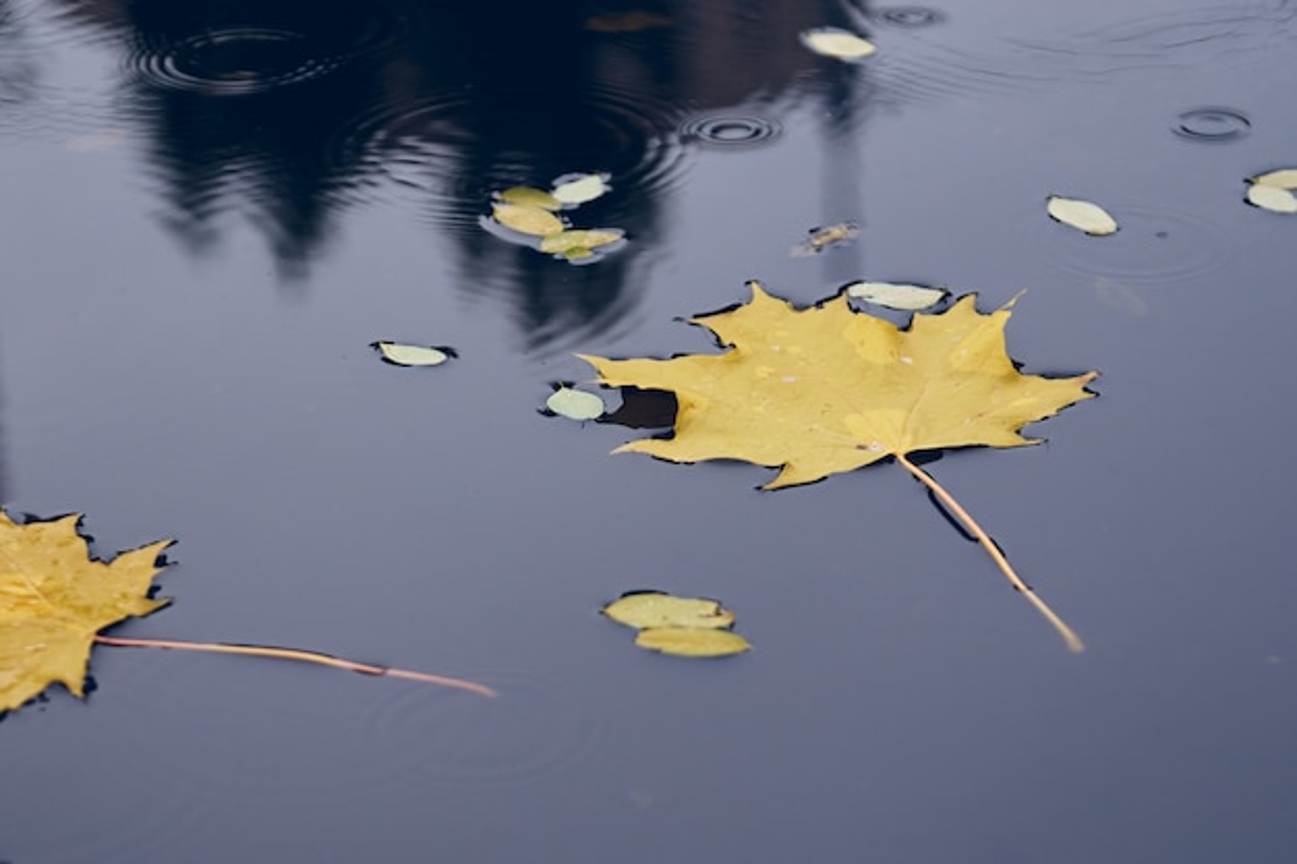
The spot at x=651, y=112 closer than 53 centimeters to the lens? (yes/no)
No
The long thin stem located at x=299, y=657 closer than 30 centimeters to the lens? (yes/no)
No
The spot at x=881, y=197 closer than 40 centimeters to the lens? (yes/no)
No
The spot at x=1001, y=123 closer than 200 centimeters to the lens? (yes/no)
Yes
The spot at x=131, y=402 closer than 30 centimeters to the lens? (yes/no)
No
